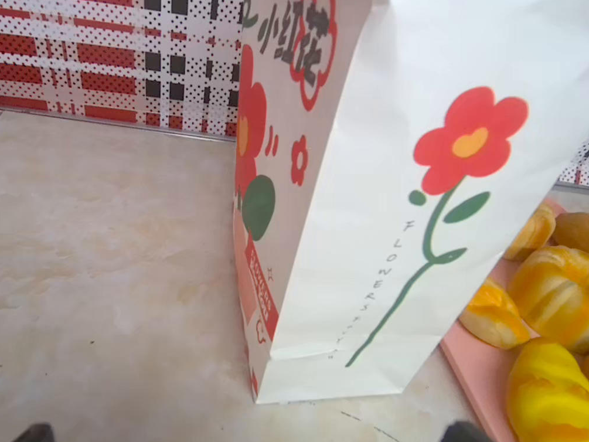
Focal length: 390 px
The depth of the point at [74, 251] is 12.6 inches.
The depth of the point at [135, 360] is 10.5 inches.
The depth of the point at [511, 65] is 5.3 inches.
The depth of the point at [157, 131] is 19.1 inches.
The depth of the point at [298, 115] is 6.6 inches.
